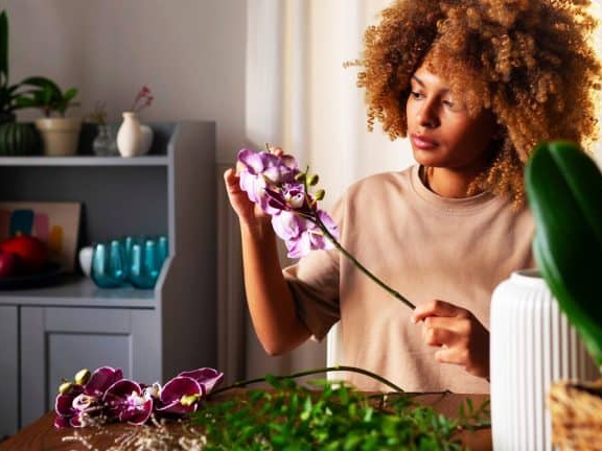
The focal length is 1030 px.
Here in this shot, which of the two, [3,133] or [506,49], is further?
[3,133]

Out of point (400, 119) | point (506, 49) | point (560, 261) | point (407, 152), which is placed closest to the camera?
point (560, 261)

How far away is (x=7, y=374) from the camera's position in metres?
2.98

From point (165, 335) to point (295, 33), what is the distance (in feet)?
3.22

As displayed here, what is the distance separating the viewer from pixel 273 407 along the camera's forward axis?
0.96 meters

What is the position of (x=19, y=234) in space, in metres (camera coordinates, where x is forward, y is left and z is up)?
(3.38, 0.91, -0.03)

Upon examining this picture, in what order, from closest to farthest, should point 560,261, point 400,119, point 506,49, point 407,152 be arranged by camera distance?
1. point 560,261
2. point 506,49
3. point 400,119
4. point 407,152

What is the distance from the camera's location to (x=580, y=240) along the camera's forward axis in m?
0.69

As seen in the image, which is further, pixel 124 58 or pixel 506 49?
pixel 124 58

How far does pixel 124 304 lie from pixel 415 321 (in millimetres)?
1718

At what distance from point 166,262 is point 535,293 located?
2.16 meters

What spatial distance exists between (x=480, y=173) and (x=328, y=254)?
12.7 inches

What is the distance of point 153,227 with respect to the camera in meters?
3.35

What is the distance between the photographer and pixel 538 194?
2.32ft

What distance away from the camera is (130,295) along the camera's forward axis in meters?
2.92

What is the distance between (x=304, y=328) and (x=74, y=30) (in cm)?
184

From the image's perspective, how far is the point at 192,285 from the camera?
3.07 meters

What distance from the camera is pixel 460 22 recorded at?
177cm

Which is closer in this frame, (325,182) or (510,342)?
(510,342)

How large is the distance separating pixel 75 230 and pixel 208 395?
2.20 meters

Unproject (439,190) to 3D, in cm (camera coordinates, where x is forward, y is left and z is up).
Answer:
(195, -26, 7)

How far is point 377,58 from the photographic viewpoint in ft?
6.35

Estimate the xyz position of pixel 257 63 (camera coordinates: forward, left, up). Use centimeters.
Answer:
(313, 13, 49)
